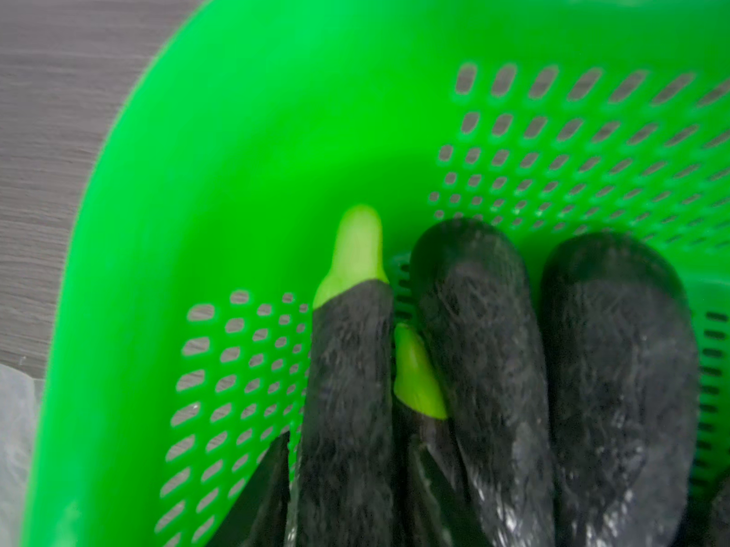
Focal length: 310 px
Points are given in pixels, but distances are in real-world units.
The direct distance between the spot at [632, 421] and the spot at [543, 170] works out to 7 cm.
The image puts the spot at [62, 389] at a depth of 5 cm.
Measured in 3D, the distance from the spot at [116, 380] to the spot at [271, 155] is 5 cm.
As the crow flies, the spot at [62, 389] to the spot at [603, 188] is 14 cm.
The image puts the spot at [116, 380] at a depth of 6 cm.
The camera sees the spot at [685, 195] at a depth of 10 cm.
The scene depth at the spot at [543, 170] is 9 cm.
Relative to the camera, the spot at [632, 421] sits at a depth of 9 cm.
